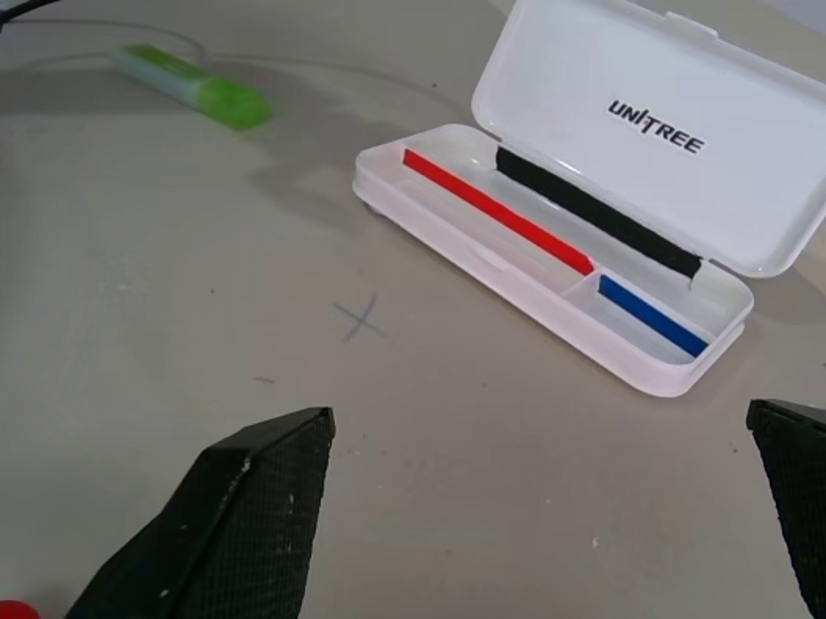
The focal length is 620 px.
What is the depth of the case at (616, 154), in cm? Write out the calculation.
Physical span ≈ 17.7 cm
Edge pixels: (487, 66), (784, 269)
Span in pixels = √((784 - 487)² + (269 - 66)²) = 360 px
Distance = focal length · physical span / span in pixels = 620 · 17.7 / 360 = 30.5 cm
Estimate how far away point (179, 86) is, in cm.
33.8
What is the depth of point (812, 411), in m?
0.09
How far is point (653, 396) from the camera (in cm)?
23.1
